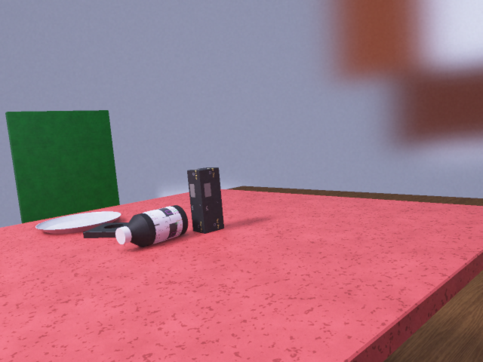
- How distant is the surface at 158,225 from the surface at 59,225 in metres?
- ~0.420m.
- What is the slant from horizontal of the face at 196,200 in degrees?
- ~90 deg.
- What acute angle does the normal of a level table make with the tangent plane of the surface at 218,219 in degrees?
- ~0 deg.
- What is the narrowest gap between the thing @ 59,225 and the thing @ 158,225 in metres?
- ~0.198m.
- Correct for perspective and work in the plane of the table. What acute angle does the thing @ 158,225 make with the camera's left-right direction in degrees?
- ~50 deg.
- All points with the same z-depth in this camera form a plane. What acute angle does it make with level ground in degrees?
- ~84 deg.
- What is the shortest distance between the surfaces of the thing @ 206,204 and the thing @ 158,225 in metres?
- ~0.029m.
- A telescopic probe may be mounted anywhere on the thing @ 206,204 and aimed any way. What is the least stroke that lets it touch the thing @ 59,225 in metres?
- ~0.243m.
